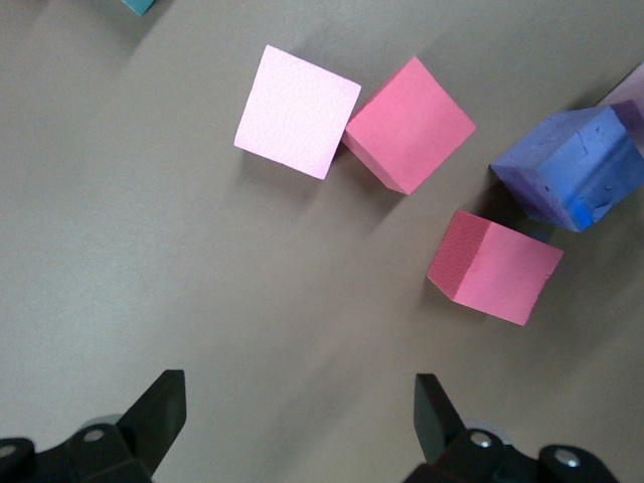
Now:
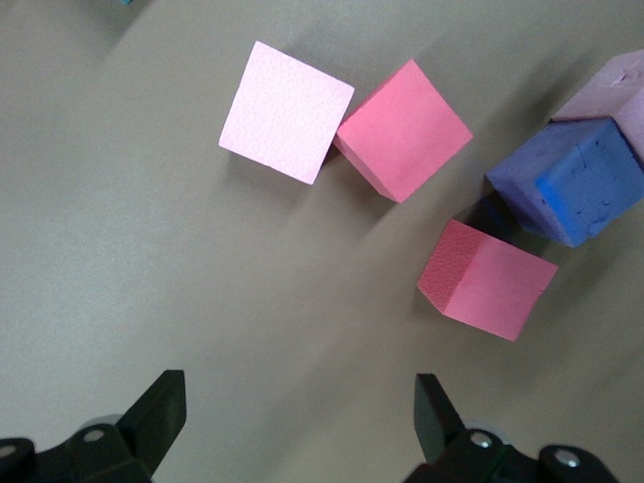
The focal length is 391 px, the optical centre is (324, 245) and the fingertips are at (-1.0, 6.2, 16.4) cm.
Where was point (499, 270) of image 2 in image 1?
[506, 256]
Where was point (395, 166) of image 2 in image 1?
[402, 159]
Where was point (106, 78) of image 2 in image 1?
[123, 87]
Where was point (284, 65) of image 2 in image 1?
[293, 67]
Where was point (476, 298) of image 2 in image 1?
[484, 284]
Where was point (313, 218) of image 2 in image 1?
[324, 213]
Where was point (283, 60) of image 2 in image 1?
[292, 62]
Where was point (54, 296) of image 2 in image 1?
[79, 296]
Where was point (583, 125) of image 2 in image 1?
[583, 113]
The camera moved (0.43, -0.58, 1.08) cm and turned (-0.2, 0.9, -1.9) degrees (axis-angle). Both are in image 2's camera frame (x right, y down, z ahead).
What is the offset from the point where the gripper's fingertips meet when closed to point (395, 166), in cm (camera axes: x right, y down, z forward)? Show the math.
Same point in image 1: (402, 159)
Lens distortion: small
With the camera's turn undone = (402, 159) rotated by (0.2, -0.9, 1.9) degrees = (399, 160)
Shift in y = 160 - 166 = -6 px, too small to triangulate
Depth: about 23.2 cm
Right of the camera = (x - centre x) * depth / focal length = (395 - 324) * 23.2 / 391 = 4.2 cm
Down from the camera = (y - centre y) * depth / focal length = (166 - 245) * 23.2 / 391 = -4.7 cm
Offset = (right, down, depth) - fingertips = (4.2, -4.7, 23.2) - (-1.0, 6.2, 16.4) = (5.2, -10.9, 6.8) cm
Between the fingers? no
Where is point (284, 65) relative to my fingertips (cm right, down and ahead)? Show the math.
Same point in image 1: (293, 67)
Lens distortion: small
With the camera's turn undone = (293, 67) rotated by (0.2, -0.9, 1.9) degrees = (293, 64)
Shift in x = 293 - 284 = 9 px, too small to triangulate
Depth: about 21.1 cm
Right of the camera = (x - centre x) * depth / focal length = (284 - 324) * 21.1 / 391 = -2.2 cm
Down from the camera = (y - centre y) * depth / focal length = (65 - 245) * 21.1 / 391 = -9.7 cm
Offset = (right, down, depth) - fingertips = (-2.2, -9.7, 21.1) - (-1.0, 6.2, 16.4) = (-1.2, -15.9, 4.7) cm
Between the fingers? no
